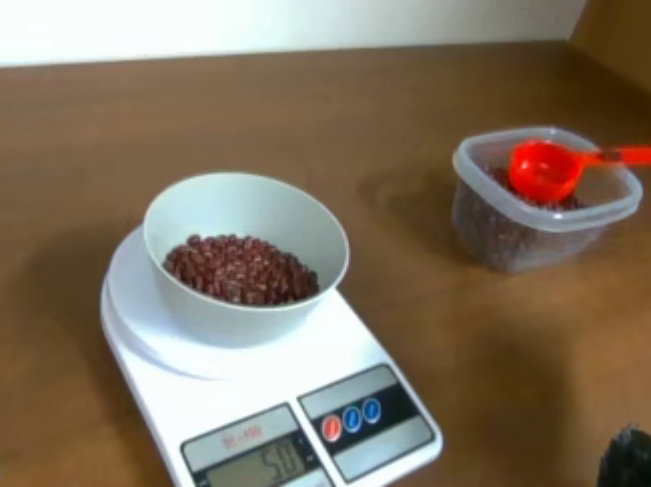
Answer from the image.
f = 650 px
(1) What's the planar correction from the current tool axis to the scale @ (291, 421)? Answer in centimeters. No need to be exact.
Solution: 1 cm to the left, 18 cm down
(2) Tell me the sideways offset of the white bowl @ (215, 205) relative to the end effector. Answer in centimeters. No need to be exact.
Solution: 6 cm to the left
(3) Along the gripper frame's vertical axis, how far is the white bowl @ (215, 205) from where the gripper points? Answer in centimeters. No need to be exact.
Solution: 10 cm down
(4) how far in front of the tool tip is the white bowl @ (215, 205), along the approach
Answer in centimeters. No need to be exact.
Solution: 32 cm
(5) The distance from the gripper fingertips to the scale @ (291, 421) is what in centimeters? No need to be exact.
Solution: 27 cm
